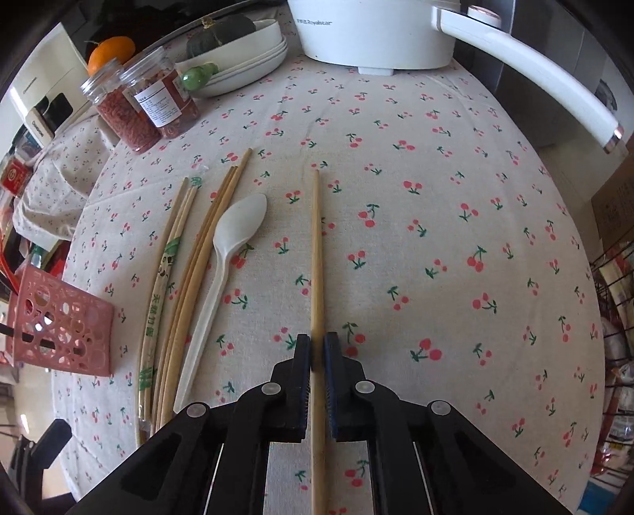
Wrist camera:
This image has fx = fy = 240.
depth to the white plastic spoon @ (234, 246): 144 mm
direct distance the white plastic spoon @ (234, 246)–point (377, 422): 125 mm
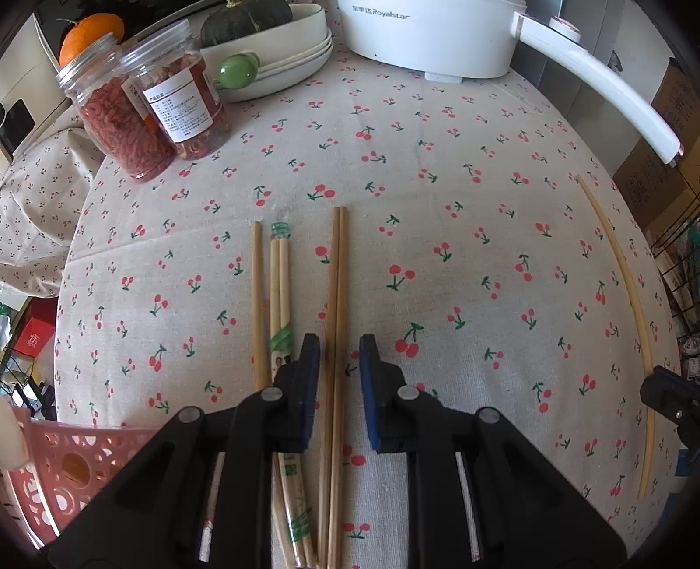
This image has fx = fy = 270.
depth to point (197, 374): 128 mm
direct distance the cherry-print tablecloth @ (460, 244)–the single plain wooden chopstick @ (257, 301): 118 mm
